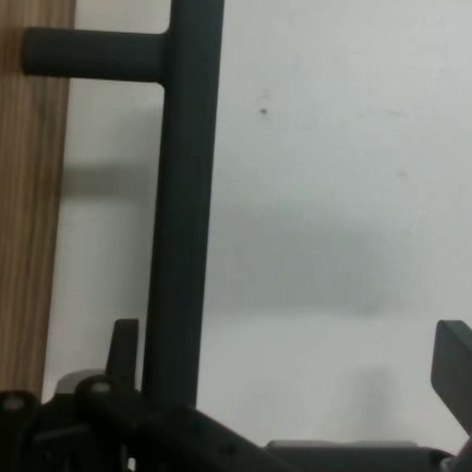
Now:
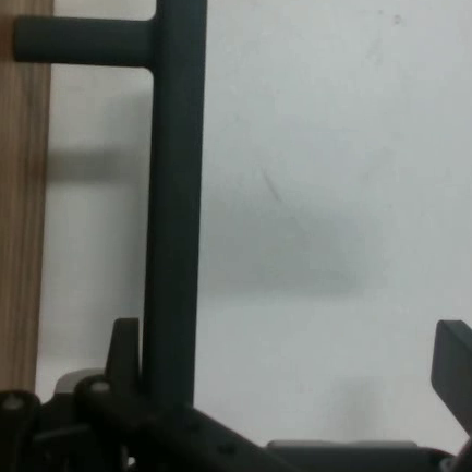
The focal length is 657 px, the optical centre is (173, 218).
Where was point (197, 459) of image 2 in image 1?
on the gripper
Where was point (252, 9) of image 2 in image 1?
out of view
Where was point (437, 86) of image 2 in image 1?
out of view
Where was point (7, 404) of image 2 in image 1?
on the gripper
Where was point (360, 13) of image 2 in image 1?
out of view
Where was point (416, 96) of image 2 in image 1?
out of view
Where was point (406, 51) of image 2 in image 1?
out of view
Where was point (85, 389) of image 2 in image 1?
on the gripper
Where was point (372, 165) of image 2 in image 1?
out of view
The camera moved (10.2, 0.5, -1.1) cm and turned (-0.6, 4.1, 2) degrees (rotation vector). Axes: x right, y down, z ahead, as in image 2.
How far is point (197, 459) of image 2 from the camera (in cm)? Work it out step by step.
In image 1: it moves with the camera, so can't triangulate
Depth ≈ 9.9 cm
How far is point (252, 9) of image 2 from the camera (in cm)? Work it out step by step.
In image 1: out of view, so can't triangulate
Depth ≈ 26.4 cm
